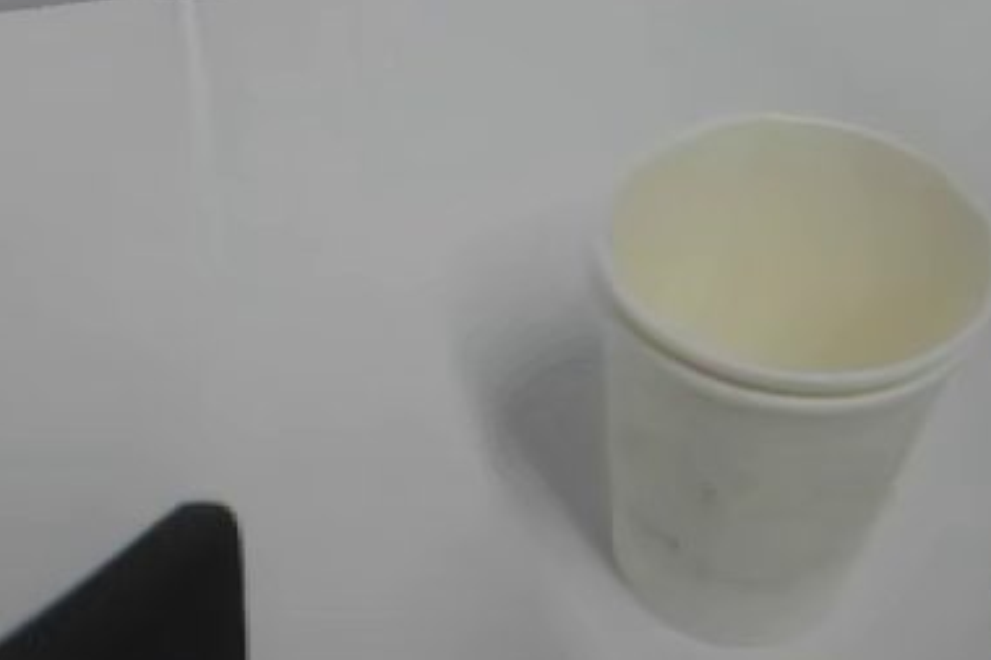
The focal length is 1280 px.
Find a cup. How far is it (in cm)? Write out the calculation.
Position in the image: (801, 277)
Endpoints: (626, 578), (869, 134)
Size in the image = √((869 − 626)² + (578 − 134)²) = 506 px
Physical size ≈ 10.0 cm
Depth = focal length × physical size / size in the image = 1280 × 10.0 / 506 = 25.3 cm
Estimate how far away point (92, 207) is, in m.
0.342
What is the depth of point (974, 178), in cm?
38.2
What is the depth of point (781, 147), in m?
0.248
